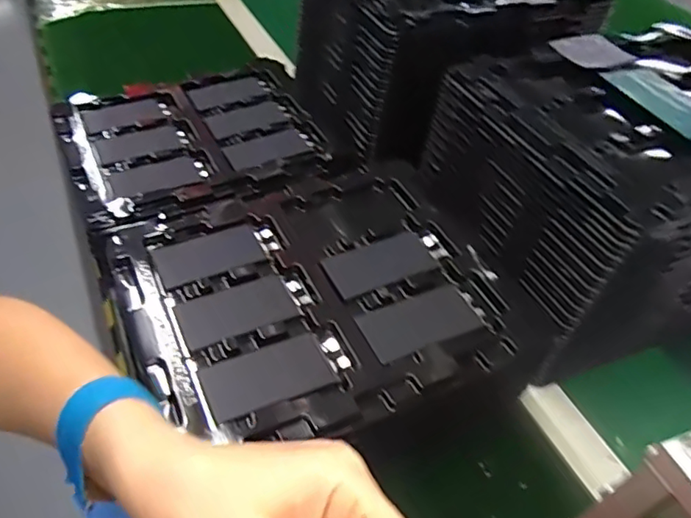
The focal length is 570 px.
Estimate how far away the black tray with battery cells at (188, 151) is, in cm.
61.1
